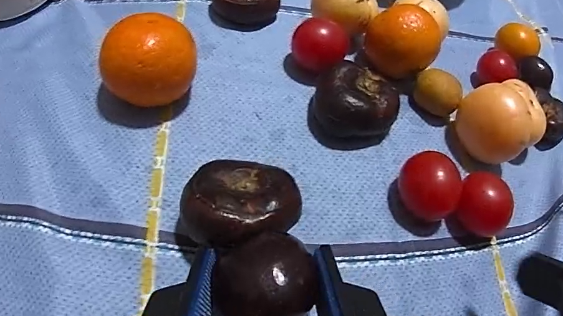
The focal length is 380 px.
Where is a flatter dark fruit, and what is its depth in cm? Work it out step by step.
Position in the image: (242, 200)
Opposite edges: (180, 214), (296, 185)
Apparent span = √((296 - 180)² + (214 - 185)²) = 120 px
Real span ≈ 4.2 cm
Depth = focal length · real span / apparent span = 380 · 4.2 / 120 = 13.3 cm
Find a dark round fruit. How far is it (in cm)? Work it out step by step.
Position in the image: (265, 283)
Opposite edges: (214, 307), (315, 264)
Apparent span = √((315 - 214)² + (307 - 264)²) = 110 px
Real span ≈ 3.3 cm
Depth = focal length · real span / apparent span = 380 · 3.3 / 110 = 11.4 cm
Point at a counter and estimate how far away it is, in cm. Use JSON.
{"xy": [19, 252], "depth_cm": 13.1}
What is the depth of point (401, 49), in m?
0.188
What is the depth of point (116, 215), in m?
0.148
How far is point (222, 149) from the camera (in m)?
0.173
